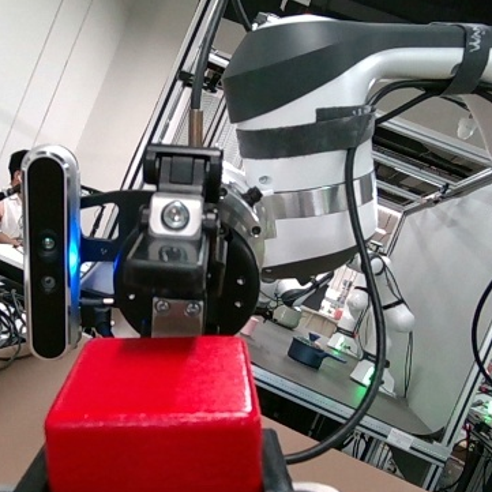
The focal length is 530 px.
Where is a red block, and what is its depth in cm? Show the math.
Location: (153, 421)
Edges: (47, 457), (260, 457)
Span in pixels = 260 - 47 = 213 px
Actual span ≈ 4.7 cm
Depth = focal length × actual span / span in pixels = 530 × 4.7 / 213 = 11.7 cm
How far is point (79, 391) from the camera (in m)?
0.12
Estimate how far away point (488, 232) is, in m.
2.30
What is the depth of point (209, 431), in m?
0.11
